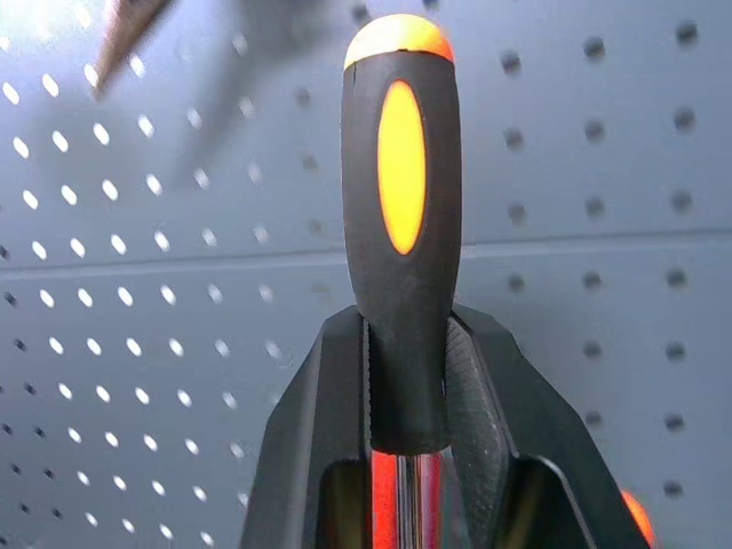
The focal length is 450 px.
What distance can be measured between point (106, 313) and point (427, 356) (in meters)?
0.16

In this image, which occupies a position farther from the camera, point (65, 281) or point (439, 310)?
point (65, 281)

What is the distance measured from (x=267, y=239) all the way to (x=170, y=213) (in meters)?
0.04

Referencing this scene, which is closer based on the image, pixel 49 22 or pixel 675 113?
pixel 675 113

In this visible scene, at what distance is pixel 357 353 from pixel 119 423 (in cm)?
17.3

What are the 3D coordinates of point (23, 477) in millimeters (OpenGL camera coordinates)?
(-165, -97, -216)

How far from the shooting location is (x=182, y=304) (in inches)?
7.24

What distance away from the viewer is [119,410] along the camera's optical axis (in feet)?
0.65

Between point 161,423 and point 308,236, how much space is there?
106mm

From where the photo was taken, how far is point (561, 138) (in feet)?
0.48

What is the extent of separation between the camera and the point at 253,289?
17.7 centimetres

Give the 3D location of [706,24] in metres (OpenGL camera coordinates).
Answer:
(0.102, 0.076, -0.133)

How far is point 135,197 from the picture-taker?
182mm

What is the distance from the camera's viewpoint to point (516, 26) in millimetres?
143

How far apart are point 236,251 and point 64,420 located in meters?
0.12

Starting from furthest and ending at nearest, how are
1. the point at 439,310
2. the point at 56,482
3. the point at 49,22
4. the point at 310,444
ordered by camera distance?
the point at 56,482, the point at 49,22, the point at 439,310, the point at 310,444

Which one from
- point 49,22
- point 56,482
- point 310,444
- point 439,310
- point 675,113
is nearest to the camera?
point 310,444

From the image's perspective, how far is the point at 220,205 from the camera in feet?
0.57

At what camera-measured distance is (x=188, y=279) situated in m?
0.18

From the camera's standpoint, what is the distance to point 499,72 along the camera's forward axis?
5.76 inches

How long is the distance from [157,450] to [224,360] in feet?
0.18

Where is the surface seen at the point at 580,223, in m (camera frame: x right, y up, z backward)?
(0.072, 0.018, -0.151)

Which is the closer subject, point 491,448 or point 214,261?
point 491,448
